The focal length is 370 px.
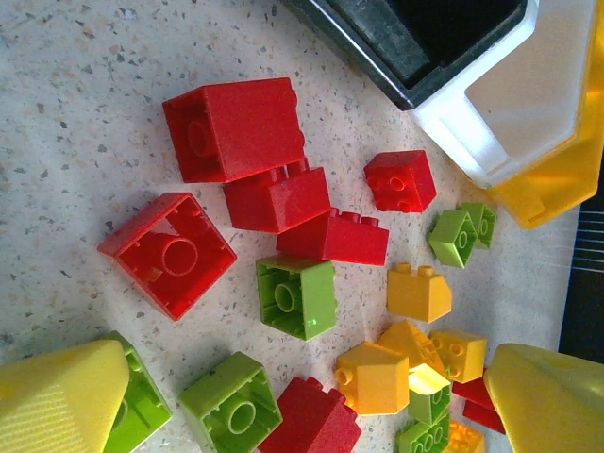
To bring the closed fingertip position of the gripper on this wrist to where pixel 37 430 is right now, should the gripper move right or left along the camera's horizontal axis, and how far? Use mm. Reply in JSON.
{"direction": "left", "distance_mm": 48}

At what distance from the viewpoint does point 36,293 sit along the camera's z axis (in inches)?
4.52

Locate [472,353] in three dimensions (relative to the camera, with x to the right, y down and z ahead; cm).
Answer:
(13.2, 9.9, 28.2)

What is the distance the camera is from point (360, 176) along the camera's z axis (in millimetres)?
222

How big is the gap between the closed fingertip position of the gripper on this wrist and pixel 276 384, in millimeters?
107

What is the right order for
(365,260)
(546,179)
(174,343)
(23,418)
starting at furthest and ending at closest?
(546,179)
(365,260)
(174,343)
(23,418)

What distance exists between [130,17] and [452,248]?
235 millimetres

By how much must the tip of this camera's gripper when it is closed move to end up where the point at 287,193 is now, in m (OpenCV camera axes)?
(-0.007, -0.047, 0.049)

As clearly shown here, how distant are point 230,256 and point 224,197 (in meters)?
0.034

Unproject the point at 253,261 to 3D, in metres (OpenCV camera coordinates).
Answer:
(-0.023, 0.017, 0.172)

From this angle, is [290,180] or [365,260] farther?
[365,260]

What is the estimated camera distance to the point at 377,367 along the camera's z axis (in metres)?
0.208

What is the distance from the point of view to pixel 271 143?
0.441ft

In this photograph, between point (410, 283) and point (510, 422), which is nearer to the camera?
point (510, 422)

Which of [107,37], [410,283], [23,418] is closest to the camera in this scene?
[23,418]

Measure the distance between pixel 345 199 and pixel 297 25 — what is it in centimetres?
9.4

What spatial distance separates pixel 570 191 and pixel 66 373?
40.6 cm

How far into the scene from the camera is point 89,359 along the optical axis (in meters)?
0.079

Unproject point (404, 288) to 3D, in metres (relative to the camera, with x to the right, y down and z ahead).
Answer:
(0.067, 0.041, 0.241)

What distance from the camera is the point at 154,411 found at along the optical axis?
12.4 centimetres

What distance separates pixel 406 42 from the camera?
0.564 feet

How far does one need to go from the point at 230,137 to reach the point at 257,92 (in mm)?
20

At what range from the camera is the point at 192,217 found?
127 millimetres

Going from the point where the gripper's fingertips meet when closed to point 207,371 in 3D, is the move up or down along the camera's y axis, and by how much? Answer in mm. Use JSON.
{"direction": "down", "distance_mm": 29}

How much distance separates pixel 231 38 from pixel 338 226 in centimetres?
9.3

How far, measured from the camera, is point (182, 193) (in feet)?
0.404

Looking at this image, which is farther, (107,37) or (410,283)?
(410,283)
